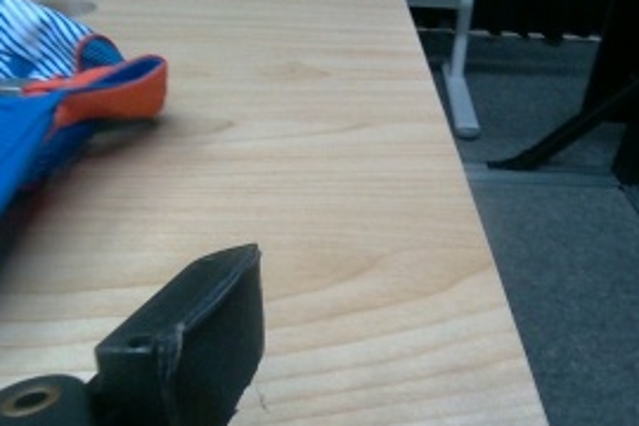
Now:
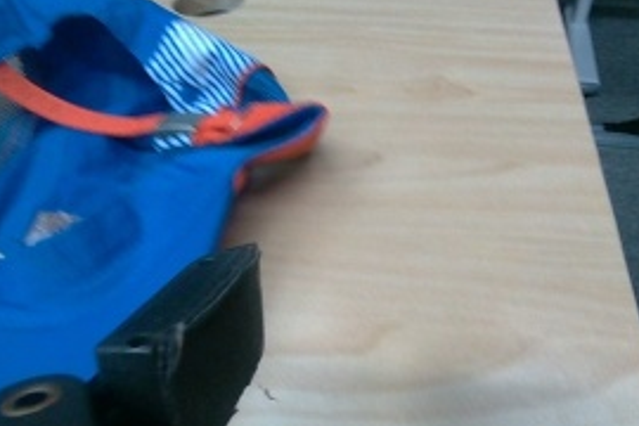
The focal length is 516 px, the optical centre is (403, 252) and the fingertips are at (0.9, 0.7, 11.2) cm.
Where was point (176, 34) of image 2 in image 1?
[2, 3]
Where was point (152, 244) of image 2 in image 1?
out of view
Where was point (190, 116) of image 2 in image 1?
[16, 80]
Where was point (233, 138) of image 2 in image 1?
[60, 90]
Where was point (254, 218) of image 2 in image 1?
[93, 177]
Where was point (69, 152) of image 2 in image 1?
out of view
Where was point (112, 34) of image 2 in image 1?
out of view
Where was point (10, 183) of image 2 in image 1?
out of view
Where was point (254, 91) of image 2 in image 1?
[91, 60]
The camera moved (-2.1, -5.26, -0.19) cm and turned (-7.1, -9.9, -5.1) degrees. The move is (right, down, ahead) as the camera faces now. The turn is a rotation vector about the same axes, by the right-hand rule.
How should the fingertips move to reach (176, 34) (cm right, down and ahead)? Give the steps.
In image 1: (2, 3)
Lens distortion: small
With the camera's turn undone = (2, 3) rotated by (7.1, 9.9, 5.1) degrees = (132, -79)
Shift in y = -79 - 34 = -113 px
Pixels from centre = -79 - 252 = -331 px
Depth = (focal length * move down - pixels from centre * move ahead) / shift = (516 * (-5.26) - (-331) * (-0.19)) / (-113) = (-2714.16 - 62.89) / (-113) = -2777.05 / (-113) = 24.6 cm
Right of the camera ~ -10.9 cm
Down from the camera ~ -10.5 cm
From the fingertips = (right, down, depth) - fingertips = (-10.9, -10.5, 24.6) - (0.9, 0.7, 11.2) = (-11.8, -11.2, 13.4) cm
Is that point where the fingertips would close? no
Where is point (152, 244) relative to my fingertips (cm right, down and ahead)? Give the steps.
In image 1: out of view, so can't triangulate
Estimated depth ~ 18.2 cm
Right of the camera = (x - centre x) * depth / focal length = (152 - 403) * 18.2 / 516 = -8.9 cm
Down from the camera = (y - centre y) * depth / focal length = (244 - 252) * 18.2 / 516 = -0.3 cm
From the fingertips = (right, down, depth) - fingertips = (-8.9, -0.3, 18.2) - (0.9, 0.7, 11.2) = (-9.8, -1.0, 7.0) cm
Is that point where the fingertips would close? no
